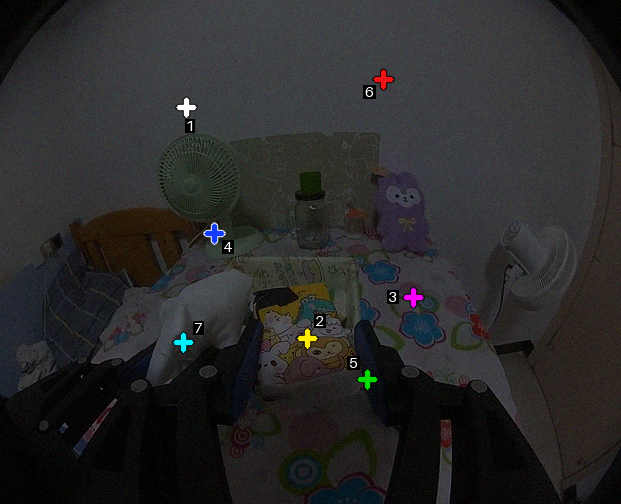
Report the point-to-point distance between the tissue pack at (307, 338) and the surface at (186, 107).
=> 78.4 cm
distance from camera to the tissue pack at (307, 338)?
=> 11.3 cm
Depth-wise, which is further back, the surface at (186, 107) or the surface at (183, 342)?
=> the surface at (186, 107)
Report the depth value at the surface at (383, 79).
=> 46.9 cm
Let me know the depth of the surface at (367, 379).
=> 8.7 cm
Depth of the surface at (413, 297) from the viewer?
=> 41.4 cm
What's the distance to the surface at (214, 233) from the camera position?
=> 74.5 cm
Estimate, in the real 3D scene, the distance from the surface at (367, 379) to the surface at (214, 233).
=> 75.3 cm
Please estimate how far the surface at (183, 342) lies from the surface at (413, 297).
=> 40.4 cm
